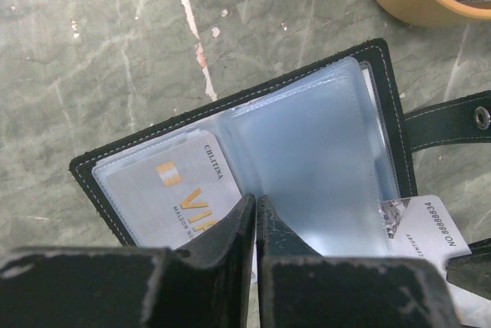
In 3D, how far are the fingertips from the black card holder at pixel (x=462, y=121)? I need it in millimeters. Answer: 103 mm
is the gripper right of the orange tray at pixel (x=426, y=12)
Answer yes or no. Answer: no
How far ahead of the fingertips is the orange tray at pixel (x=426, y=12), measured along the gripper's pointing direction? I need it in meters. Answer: 0.031 m
